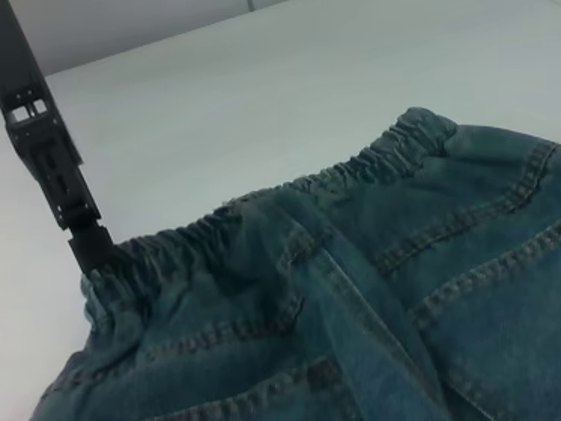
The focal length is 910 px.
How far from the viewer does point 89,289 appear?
1.562 ft

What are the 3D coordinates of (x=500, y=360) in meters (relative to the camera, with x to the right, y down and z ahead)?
(0.093, 0.063, 0.389)

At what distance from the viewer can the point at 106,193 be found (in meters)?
0.609

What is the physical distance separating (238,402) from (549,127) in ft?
0.902

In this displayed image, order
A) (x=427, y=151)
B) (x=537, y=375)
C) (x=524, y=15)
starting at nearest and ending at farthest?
1. (x=537, y=375)
2. (x=427, y=151)
3. (x=524, y=15)

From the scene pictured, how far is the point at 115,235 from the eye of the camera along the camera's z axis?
56.0cm

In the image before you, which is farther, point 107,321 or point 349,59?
point 349,59

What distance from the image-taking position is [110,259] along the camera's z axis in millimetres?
486

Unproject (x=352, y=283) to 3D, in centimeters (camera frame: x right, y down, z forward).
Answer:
(3.4, 3.4, 43.2)

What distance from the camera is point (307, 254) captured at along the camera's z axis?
17.85 inches

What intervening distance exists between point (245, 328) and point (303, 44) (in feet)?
1.238

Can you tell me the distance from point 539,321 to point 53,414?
21.8 cm

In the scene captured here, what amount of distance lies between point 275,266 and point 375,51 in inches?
12.03

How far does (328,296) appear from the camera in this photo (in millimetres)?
428

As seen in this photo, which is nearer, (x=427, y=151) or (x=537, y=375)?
(x=537, y=375)

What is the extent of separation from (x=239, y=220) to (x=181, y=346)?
81mm

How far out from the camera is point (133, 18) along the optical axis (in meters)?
0.830

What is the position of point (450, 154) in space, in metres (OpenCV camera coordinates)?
(0.096, -0.032, 0.509)

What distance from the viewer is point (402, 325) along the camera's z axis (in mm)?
407

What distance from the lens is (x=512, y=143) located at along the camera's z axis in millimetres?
497

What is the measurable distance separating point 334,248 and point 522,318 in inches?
3.88

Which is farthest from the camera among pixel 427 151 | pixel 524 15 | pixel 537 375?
pixel 524 15
